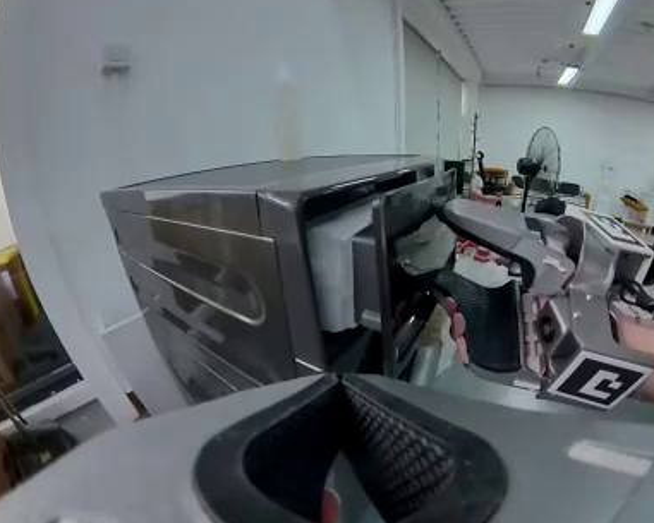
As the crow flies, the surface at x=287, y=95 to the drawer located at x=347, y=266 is 24.9 in.
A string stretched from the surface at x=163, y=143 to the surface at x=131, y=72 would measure 10.1 in.
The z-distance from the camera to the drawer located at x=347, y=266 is 6.2 in.
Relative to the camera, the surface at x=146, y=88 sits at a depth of 25.2 in.
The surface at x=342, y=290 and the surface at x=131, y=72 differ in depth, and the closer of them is the surface at x=342, y=290.
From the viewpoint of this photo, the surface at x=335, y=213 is 6.9 in away.
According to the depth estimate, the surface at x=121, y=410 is 31.1 in from the camera.
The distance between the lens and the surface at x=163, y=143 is 29.4 in.
